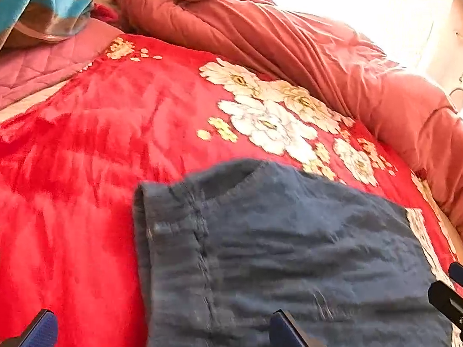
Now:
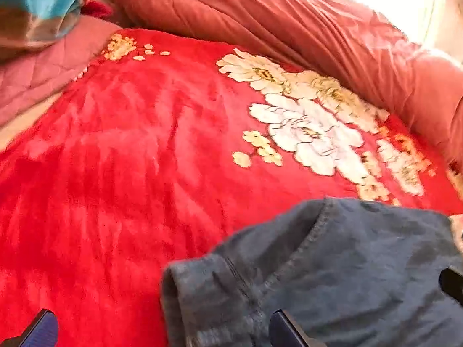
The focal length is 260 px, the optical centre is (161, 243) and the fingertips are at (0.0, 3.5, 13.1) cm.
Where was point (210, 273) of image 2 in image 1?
[167, 188]
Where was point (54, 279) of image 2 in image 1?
[56, 194]
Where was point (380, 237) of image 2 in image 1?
[316, 197]
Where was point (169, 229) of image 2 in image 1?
[143, 170]
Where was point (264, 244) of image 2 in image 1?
[208, 176]
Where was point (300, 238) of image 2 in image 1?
[238, 180]
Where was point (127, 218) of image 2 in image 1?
[113, 162]
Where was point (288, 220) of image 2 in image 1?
[228, 166]
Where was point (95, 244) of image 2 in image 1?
[88, 175]
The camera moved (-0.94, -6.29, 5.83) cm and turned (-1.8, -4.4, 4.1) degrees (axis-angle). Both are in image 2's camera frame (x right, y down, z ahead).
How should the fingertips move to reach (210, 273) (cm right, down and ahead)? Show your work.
Same point in image 1: (167, 188)
Lens distortion: small
With the camera's turn undone = (167, 188) rotated by (1.8, 4.4, -4.1) degrees = (183, 178)
Disparity in y = 178 - 273 = -95 px
Pixels from centre = 178 - 243 = -65 px
Depth = (focal length × move down - pixels from centre × move ahead) / disparity = (260 × (-6.29) - (-65) × 5.83) / (-95) = (-1635.4 - (-378.95)) / (-95) = -1256.45 / (-95) = 13.2 cm
Right of the camera = (x - centre x) × depth / focal length = (210 - 161) × 13.2 / 260 = 2.5 cm
Down from the camera = (y - centre y) × depth / focal length = (273 - 243) × 13.2 / 260 = 1.5 cm
From the fingertips = (right, down, depth) - fingertips = (2.5, 1.5, 13.2) - (0.0, 3.5, 13.1) = (2.5, -2.0, 0.1) cm
Between the fingers? maybe
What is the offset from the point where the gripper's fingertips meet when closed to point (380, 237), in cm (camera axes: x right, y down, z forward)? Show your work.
Same point in image 1: (316, 197)
Lens distortion: too large to triangulate
Depth by eye ≈ 16.3 cm
Right of the camera ≈ 18.6 cm
Down from the camera ≈ -0.5 cm
From the fingertips = (right, down, depth) - fingertips = (18.6, -0.5, 16.3) - (0.0, 3.5, 13.1) = (18.6, -4.0, 3.2) cm
Between the fingers? no
